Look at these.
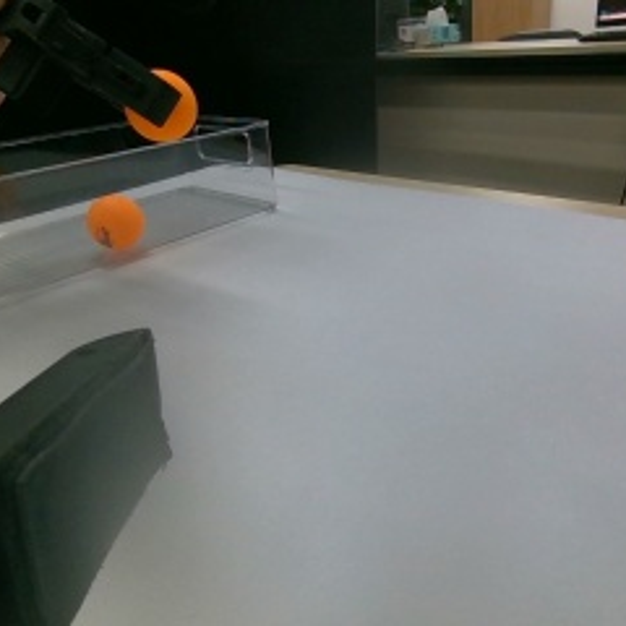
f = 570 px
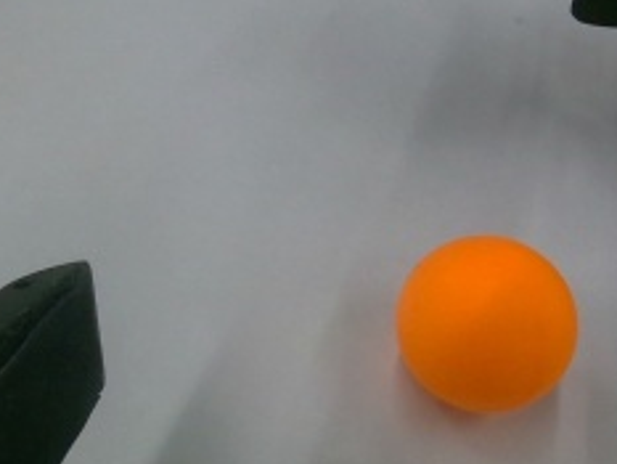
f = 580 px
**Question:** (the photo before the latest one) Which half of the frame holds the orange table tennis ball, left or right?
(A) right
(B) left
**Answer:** B

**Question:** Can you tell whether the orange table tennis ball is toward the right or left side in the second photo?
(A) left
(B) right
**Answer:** B

